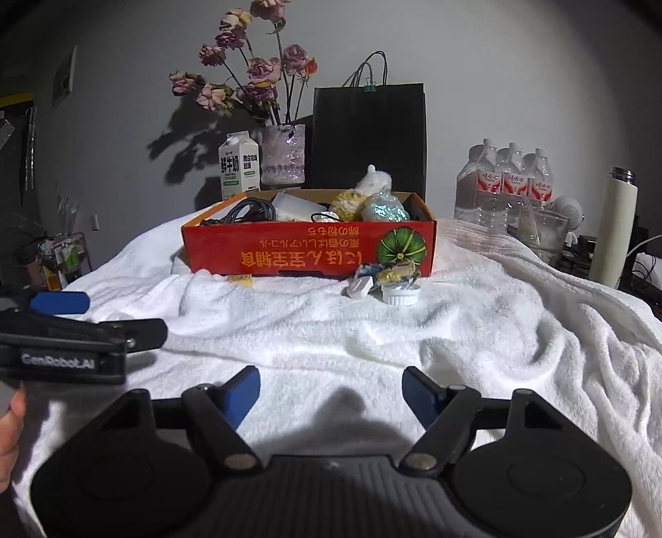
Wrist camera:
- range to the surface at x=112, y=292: 33.8 cm
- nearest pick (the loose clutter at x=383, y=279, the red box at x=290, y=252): the loose clutter
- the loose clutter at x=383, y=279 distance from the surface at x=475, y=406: 23.2 cm
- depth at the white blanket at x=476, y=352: 19.8 cm
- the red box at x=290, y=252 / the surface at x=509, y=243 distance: 30.6 cm
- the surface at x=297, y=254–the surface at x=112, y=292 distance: 26.1 cm
